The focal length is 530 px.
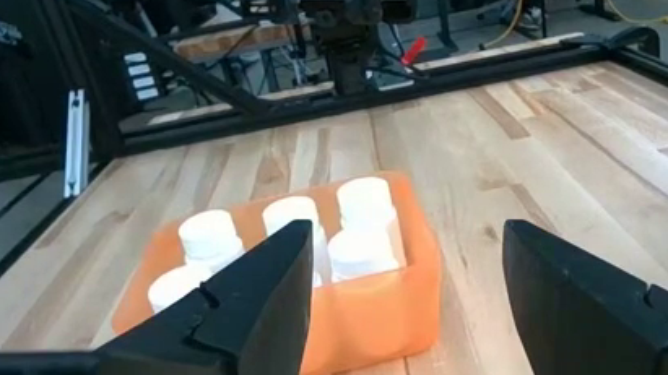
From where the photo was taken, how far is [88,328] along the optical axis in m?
0.411

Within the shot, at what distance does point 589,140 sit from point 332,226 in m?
0.289

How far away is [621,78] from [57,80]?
0.780 meters

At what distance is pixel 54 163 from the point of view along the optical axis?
0.790 metres

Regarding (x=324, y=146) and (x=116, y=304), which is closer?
(x=116, y=304)

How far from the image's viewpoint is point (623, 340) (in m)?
0.066

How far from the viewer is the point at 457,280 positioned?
14.33 inches

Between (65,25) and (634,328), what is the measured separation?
2.529 ft

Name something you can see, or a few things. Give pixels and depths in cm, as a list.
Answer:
- basket [358,323]: 28.8 cm

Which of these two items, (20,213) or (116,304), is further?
(20,213)

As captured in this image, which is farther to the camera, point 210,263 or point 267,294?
point 210,263

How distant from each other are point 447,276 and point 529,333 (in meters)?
0.283

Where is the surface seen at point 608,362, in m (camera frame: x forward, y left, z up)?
(0.070, -0.037, -0.024)

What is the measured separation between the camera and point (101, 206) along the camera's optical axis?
628mm

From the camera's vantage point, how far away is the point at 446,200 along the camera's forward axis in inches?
18.23

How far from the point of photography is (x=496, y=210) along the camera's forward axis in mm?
431

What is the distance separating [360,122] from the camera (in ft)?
2.290

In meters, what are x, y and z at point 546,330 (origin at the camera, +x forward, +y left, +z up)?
(0.087, -0.036, -0.024)
